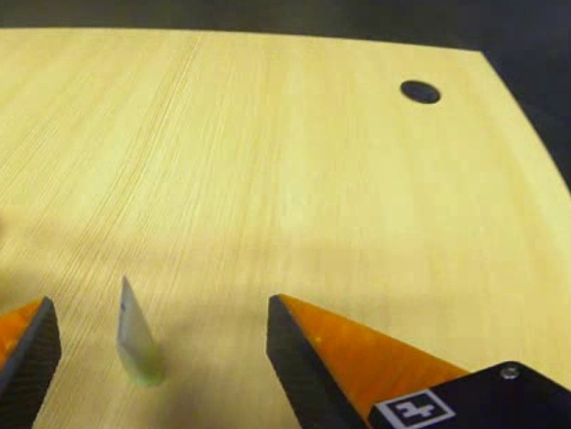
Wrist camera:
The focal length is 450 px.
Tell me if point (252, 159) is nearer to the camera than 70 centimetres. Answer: Yes
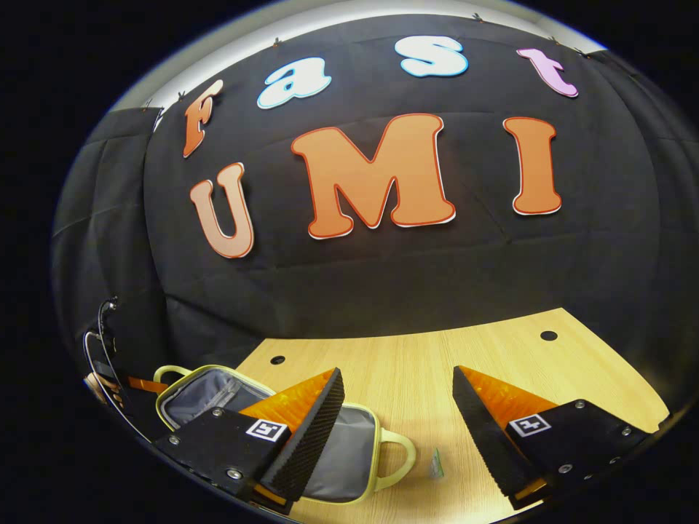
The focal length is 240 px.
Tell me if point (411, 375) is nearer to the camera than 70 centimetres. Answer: Yes
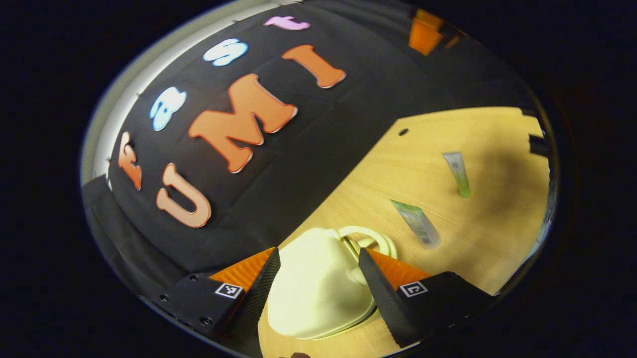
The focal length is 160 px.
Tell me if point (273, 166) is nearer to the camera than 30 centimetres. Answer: No
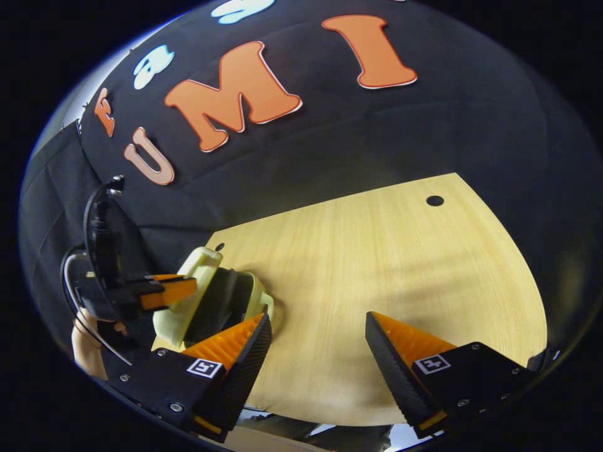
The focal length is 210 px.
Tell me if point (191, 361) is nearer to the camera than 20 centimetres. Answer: Yes
